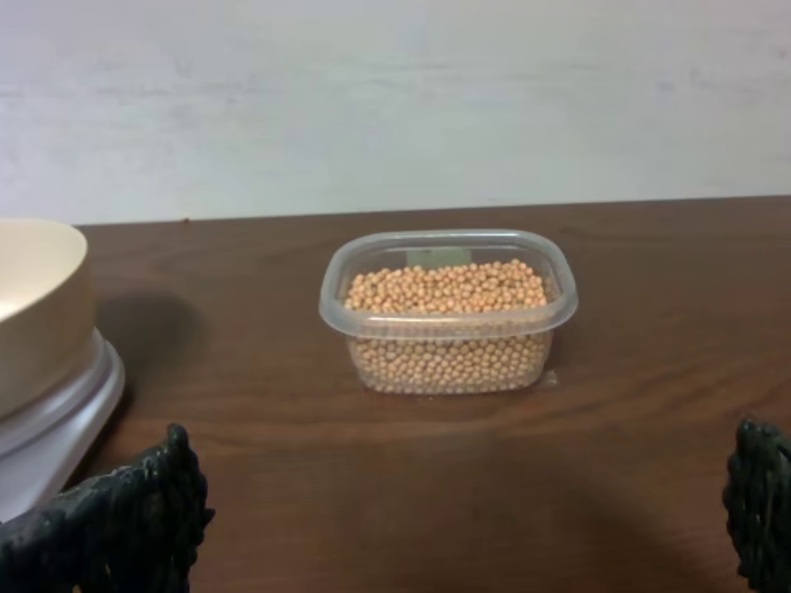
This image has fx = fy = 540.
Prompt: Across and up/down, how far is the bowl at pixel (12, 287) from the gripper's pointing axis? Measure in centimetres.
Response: left by 29.7, down by 7.1

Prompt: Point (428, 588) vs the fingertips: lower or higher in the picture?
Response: lower

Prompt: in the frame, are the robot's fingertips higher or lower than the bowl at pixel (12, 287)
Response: lower

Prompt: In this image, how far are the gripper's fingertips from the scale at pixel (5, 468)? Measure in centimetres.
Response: 30.1

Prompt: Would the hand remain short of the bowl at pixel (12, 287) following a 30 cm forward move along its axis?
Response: no

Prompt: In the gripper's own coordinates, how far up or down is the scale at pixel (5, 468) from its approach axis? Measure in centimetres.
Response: down by 12.6

